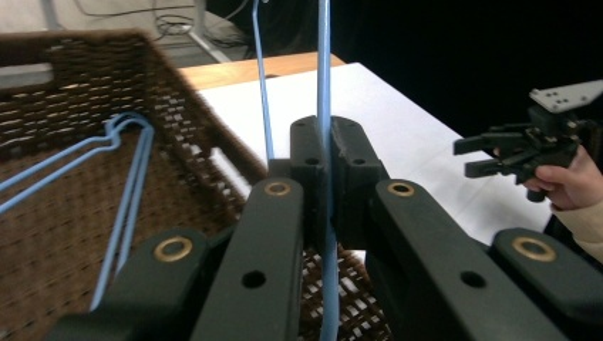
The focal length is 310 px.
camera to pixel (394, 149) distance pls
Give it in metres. Estimated at 0.532 m.
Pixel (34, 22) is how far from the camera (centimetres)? It's about 155.8 cm away.
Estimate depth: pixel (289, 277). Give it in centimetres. I'd say 5.2 cm.
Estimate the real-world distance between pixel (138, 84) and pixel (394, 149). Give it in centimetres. Around 39.7 cm, point to point.
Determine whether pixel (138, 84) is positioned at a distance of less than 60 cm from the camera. yes
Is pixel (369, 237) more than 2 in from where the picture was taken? yes
